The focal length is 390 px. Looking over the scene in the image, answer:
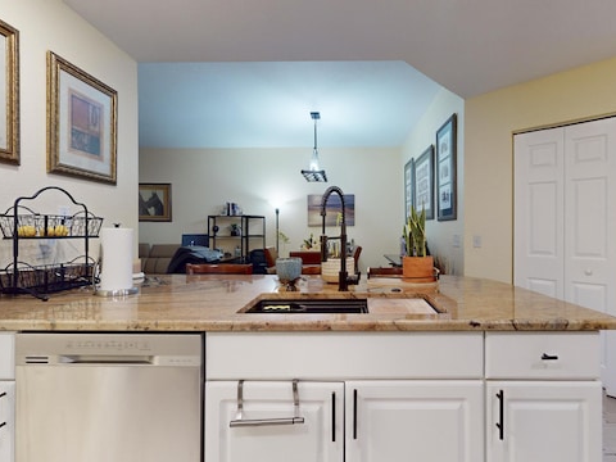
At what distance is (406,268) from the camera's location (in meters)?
1.83

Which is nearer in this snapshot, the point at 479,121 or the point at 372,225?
the point at 479,121

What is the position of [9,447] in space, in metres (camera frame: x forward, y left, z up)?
(1.26, 0.89, -0.65)

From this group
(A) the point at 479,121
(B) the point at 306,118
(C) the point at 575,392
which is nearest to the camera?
(C) the point at 575,392

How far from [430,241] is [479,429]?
3904 millimetres

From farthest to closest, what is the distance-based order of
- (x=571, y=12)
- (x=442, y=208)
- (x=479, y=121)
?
1. (x=442, y=208)
2. (x=479, y=121)
3. (x=571, y=12)

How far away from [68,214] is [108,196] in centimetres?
38

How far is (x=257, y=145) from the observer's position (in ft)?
23.2

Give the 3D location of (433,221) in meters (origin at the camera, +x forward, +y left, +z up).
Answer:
(4.69, -1.58, 0.12)

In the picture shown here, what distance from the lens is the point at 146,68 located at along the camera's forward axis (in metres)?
3.87

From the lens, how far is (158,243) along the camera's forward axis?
24.3ft

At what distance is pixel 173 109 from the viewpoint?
5.21m

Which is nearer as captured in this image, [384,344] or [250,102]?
[384,344]

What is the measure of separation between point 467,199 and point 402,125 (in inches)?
103

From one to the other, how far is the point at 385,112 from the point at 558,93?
2.45 metres

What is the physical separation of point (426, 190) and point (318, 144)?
8.60 feet

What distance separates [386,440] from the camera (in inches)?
46.4

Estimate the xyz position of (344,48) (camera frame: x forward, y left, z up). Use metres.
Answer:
(2.46, -0.24, 1.17)

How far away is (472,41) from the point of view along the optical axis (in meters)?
2.31

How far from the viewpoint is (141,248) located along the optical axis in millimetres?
7027

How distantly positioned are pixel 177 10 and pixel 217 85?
2177 mm

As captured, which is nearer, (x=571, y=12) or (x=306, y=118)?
(x=571, y=12)

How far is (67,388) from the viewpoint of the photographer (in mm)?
1241
